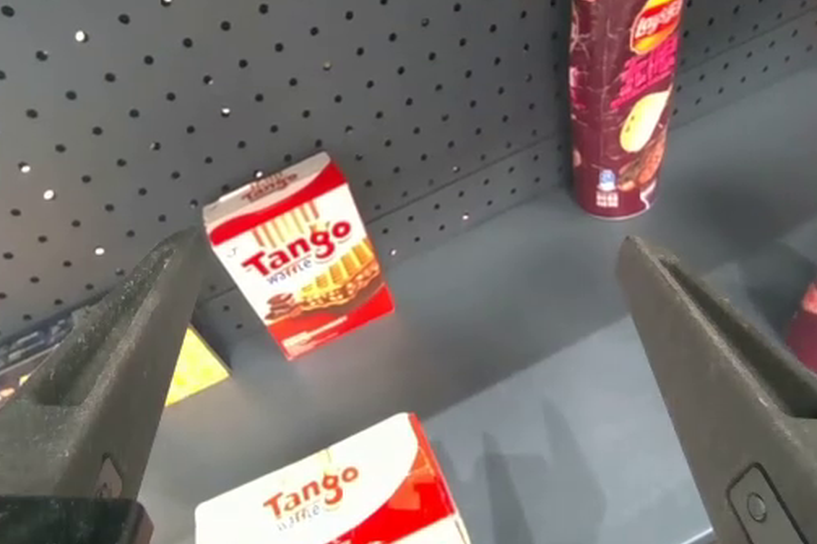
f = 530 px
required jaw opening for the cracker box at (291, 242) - 9cm
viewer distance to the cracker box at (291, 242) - 36cm
